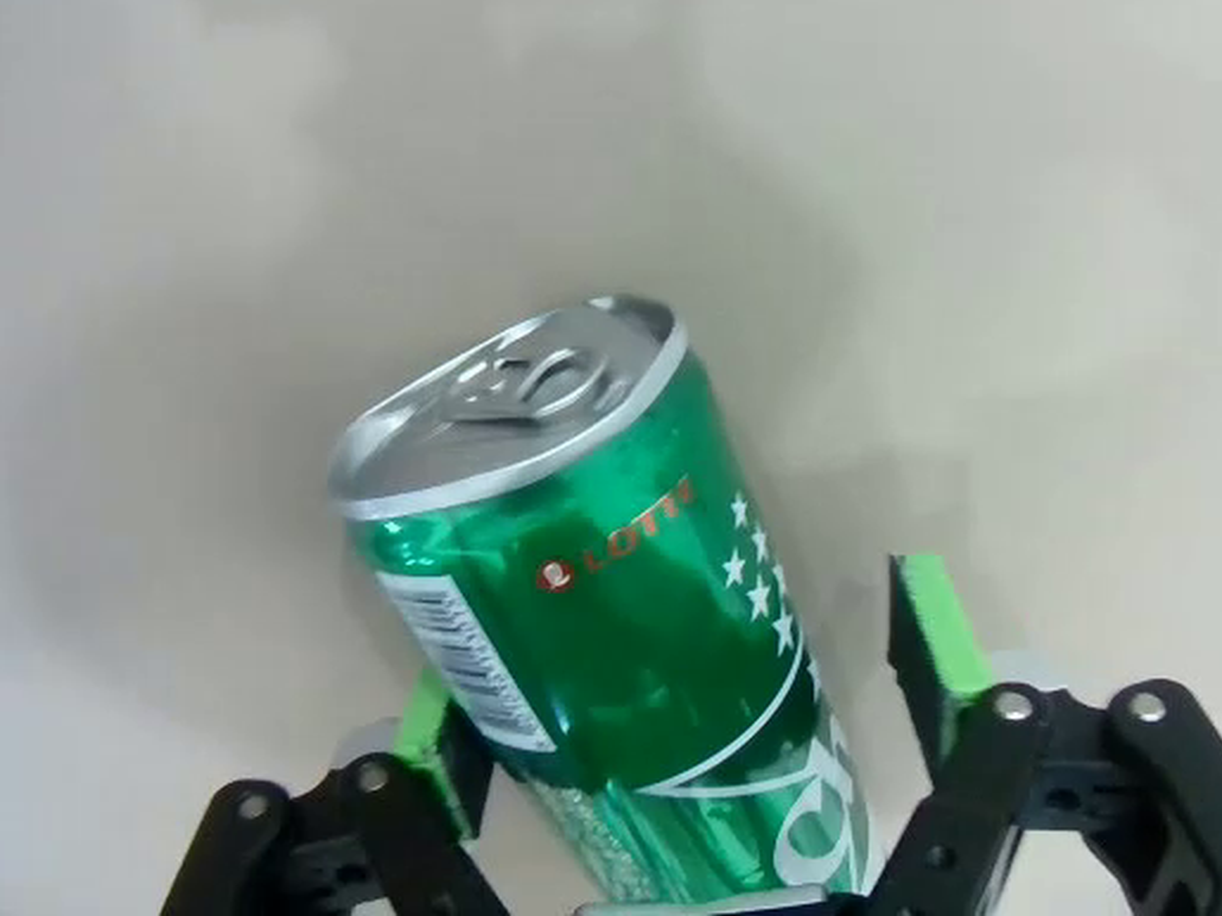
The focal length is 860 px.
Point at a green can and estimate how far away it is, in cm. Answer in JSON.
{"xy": [551, 511], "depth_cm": 9.3}
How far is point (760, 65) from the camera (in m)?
0.125
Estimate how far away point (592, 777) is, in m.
0.103
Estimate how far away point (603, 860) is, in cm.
11.1
